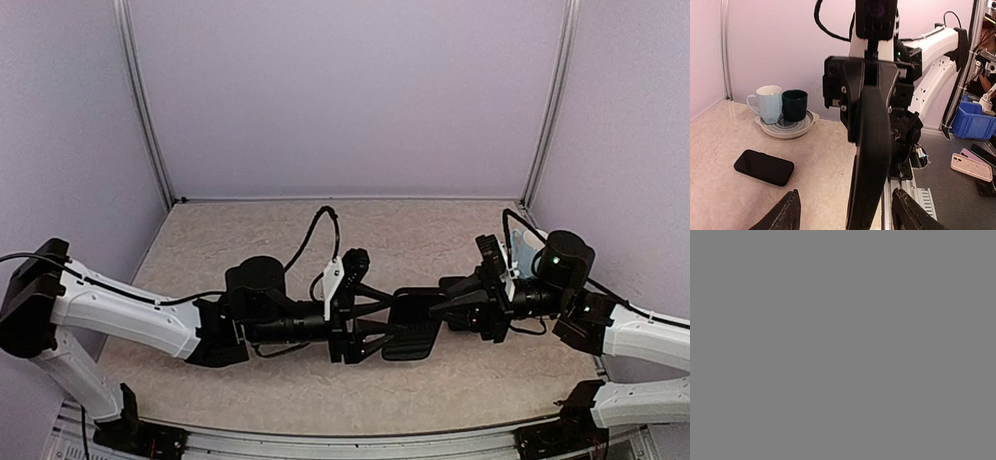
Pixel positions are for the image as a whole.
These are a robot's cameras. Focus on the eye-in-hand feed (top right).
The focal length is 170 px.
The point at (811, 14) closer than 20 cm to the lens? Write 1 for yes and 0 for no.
0
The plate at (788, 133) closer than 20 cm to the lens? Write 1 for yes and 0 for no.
0
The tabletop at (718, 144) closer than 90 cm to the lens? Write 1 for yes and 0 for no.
1
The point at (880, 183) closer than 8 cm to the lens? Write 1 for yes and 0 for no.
1
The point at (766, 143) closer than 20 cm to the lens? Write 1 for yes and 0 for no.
0
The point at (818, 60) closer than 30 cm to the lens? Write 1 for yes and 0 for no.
0
